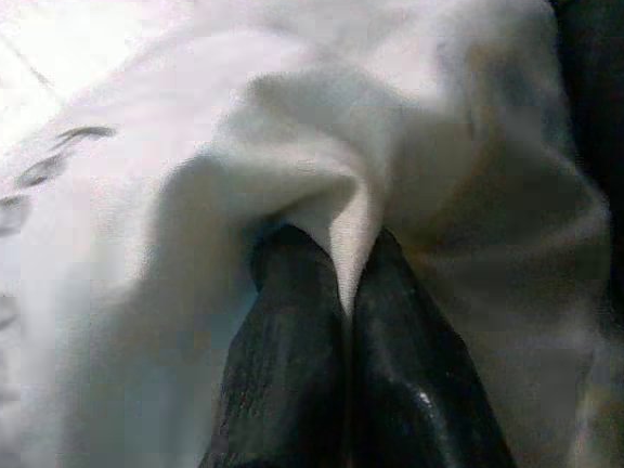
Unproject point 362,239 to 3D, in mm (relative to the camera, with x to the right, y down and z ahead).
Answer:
(8, 1, 74)

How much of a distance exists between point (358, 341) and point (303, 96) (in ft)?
0.168

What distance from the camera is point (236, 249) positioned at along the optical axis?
80 millimetres

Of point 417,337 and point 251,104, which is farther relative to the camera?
point 251,104

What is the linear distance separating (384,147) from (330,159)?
0.45 inches

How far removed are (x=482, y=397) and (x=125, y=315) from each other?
0.055 meters

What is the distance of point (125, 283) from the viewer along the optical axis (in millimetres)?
73

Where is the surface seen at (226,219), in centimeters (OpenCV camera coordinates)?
(-1.6, -0.3, 8.0)

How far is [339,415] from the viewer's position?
61 mm

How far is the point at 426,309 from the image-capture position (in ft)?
0.219

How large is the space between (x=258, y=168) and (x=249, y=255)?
16mm

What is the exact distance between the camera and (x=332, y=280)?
70 millimetres

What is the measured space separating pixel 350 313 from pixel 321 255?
11mm

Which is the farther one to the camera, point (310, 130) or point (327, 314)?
point (310, 130)

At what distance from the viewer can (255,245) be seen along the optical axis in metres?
0.079

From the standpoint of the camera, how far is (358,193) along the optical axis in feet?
0.246

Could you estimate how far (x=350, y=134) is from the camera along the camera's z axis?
0.281ft

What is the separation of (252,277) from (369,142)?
34 millimetres

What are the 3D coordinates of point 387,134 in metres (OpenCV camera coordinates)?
(0.015, -0.019, 0.087)

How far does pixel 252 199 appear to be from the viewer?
0.264ft

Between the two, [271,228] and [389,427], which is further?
[271,228]
